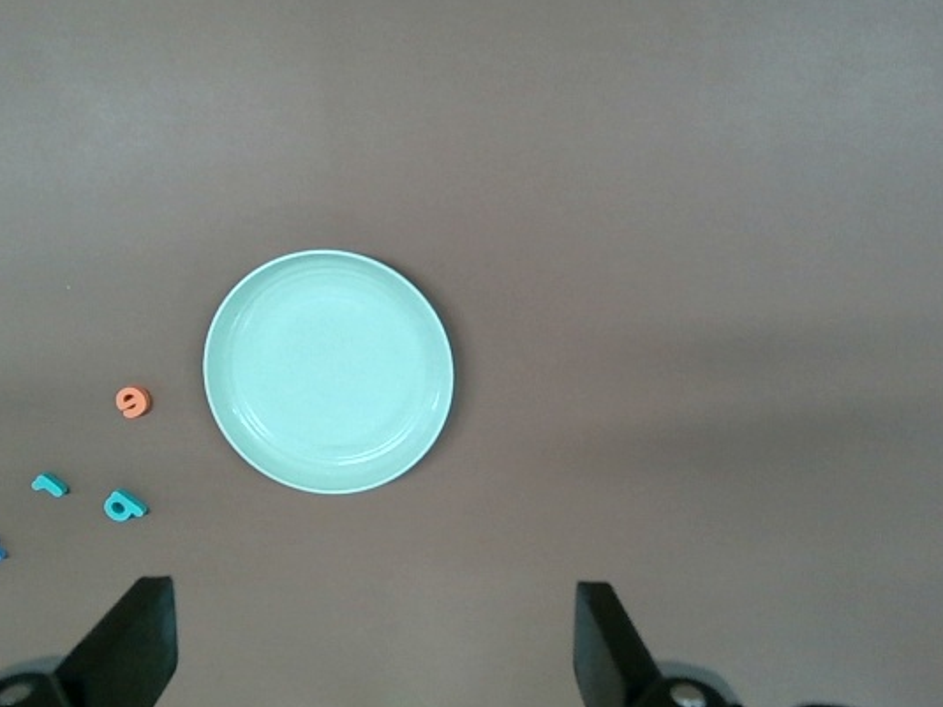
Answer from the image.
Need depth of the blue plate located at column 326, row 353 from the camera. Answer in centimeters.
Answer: Approx. 55.5 cm.
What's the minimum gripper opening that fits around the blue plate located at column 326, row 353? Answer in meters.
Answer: Approx. 0.197 m.
